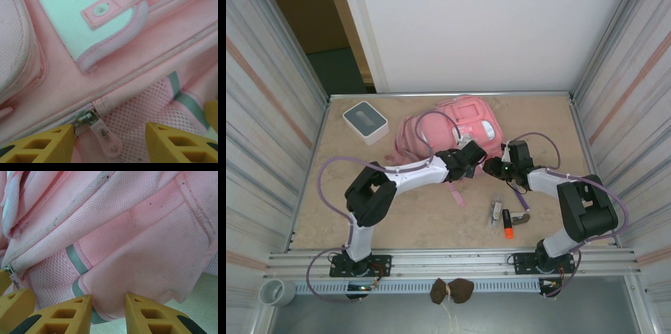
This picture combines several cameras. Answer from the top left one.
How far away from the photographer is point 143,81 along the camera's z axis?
10.2cm

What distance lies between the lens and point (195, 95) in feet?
0.36

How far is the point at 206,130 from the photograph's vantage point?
10.6 centimetres

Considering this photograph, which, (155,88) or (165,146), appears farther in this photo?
(155,88)

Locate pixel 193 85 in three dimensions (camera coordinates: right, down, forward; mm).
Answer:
(74, 4, 114)

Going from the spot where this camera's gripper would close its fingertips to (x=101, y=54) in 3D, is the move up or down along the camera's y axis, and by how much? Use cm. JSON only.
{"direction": "up", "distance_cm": 5.4}

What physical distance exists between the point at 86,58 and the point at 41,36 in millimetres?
60

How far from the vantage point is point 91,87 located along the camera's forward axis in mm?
108

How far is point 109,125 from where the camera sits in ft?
0.34

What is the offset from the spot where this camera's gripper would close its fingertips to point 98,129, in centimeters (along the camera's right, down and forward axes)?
(-0.8, 0.2, 0.4)

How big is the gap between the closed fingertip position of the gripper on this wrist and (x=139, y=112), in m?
0.03

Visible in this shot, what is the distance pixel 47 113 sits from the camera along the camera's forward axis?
0.11 meters

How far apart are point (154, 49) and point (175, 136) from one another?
0.223 feet

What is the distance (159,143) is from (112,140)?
40mm

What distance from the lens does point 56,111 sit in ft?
0.35

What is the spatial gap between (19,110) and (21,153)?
64 millimetres

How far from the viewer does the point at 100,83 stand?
10.8cm

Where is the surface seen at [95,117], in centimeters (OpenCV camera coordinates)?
(-0.9, 2.7, 9.7)

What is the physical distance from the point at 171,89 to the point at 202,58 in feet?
0.13

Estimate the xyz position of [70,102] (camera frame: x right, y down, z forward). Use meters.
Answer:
(-0.029, 0.018, 0.107)

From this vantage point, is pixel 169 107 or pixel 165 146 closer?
pixel 165 146

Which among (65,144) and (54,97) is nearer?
(65,144)

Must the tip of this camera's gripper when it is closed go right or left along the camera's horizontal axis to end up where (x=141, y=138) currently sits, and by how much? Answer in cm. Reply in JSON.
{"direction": "right", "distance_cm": 2.6}

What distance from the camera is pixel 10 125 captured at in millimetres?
109

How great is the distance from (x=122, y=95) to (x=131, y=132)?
32 mm
